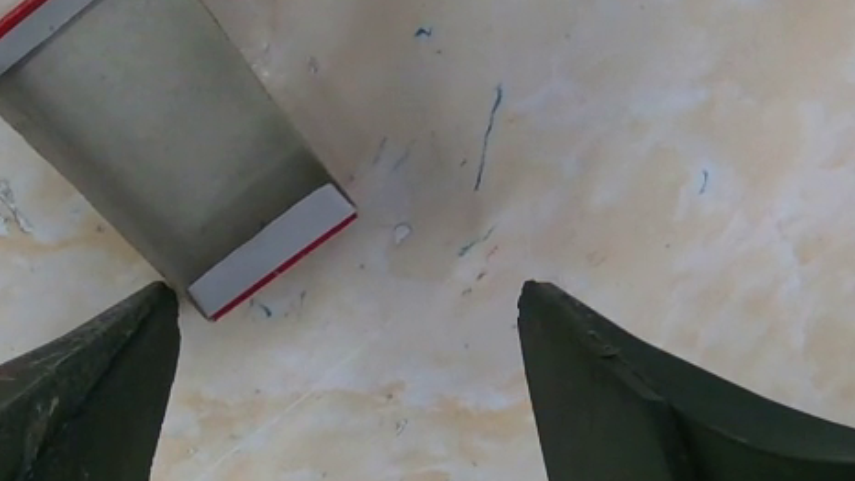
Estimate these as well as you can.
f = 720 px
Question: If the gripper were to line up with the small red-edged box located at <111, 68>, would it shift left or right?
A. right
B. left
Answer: B

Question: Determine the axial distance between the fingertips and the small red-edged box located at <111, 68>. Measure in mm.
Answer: 19 mm

